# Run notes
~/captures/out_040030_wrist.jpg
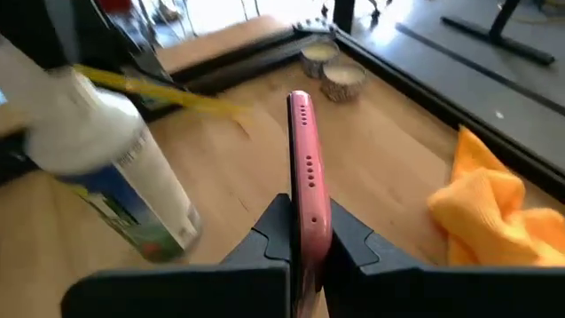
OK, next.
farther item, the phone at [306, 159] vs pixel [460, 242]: Pixel [460, 242]
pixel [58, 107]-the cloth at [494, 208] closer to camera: Pixel [58, 107]
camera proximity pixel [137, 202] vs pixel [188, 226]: Pixel [137, 202]
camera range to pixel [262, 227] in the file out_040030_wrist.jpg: 76 mm
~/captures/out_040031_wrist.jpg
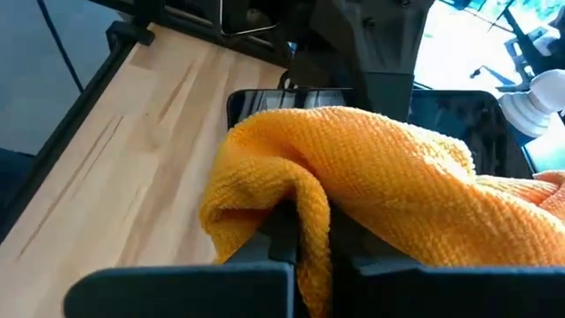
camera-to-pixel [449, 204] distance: 80 mm
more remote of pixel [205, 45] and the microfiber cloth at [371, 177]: Pixel [205, 45]
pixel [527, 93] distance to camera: 329 mm
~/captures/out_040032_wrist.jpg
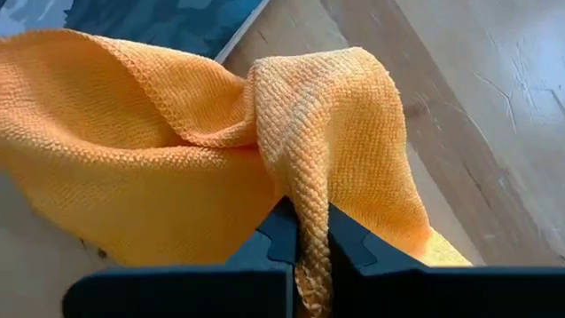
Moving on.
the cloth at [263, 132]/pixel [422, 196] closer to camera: The cloth at [263, 132]
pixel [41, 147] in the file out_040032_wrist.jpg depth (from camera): 119 mm
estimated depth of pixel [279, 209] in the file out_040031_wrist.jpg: 89 mm
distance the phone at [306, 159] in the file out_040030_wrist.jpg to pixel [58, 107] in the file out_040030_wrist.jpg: 142 mm
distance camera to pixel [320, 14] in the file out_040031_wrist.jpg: 155 mm
